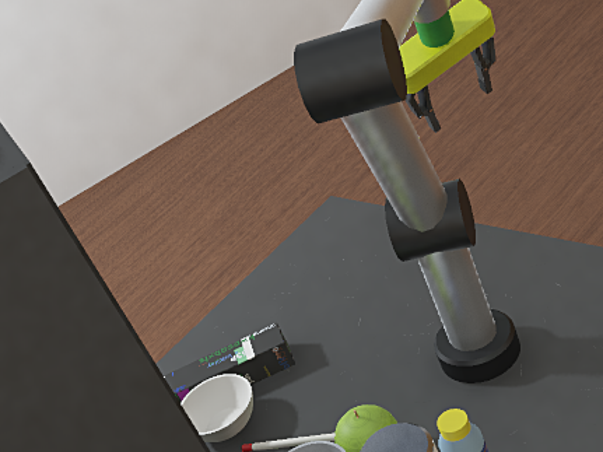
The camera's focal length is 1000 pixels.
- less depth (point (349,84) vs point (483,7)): Point (349,84)
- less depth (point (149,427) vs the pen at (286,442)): Point (149,427)
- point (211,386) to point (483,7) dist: 58.8 cm
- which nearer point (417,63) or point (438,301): Point (438,301)
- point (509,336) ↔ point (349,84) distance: 41.2 cm
